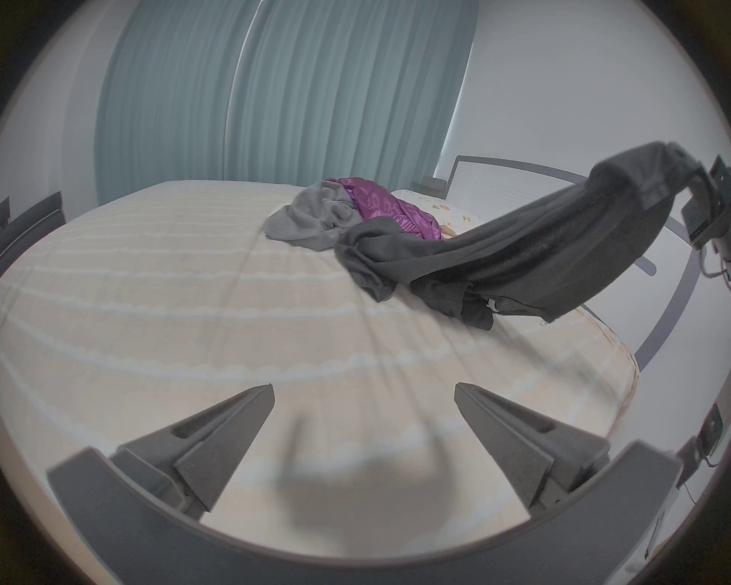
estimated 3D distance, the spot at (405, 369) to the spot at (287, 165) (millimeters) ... 1605
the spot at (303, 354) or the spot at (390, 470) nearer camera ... spot at (390, 470)
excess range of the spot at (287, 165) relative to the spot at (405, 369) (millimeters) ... 1074
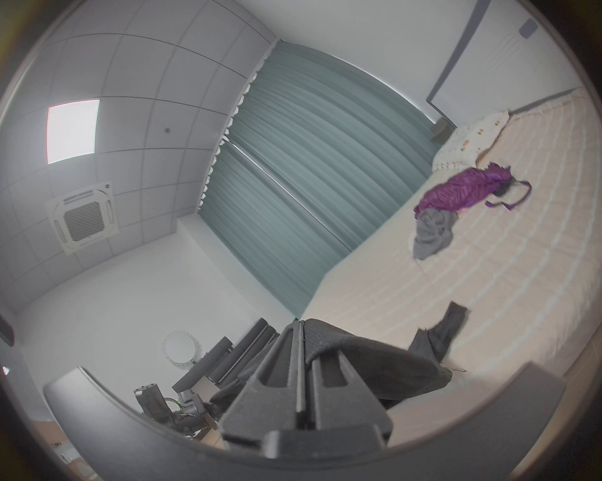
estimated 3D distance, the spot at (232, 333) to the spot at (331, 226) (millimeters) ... 2222
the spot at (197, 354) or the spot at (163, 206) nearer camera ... spot at (197, 354)
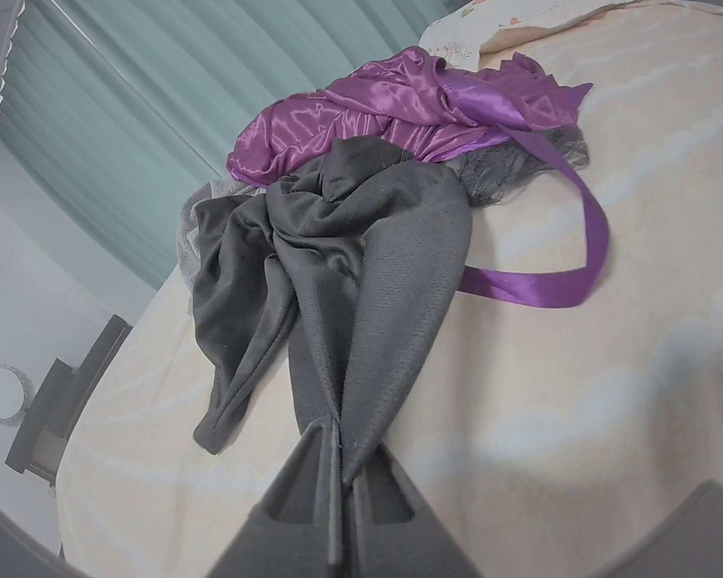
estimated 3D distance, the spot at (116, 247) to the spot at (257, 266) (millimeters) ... 2728
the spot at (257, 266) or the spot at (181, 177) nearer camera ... spot at (257, 266)
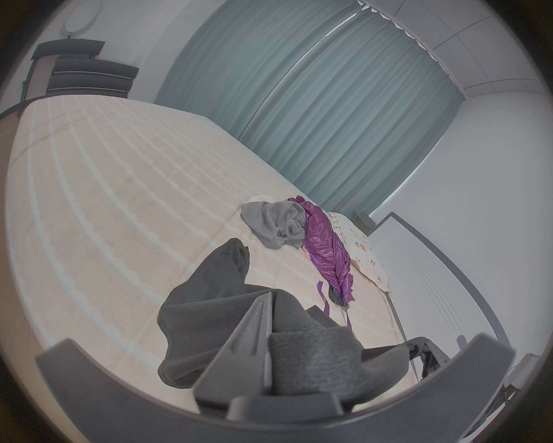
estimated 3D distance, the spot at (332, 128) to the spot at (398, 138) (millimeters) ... 737
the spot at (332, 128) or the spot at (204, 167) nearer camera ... spot at (204, 167)
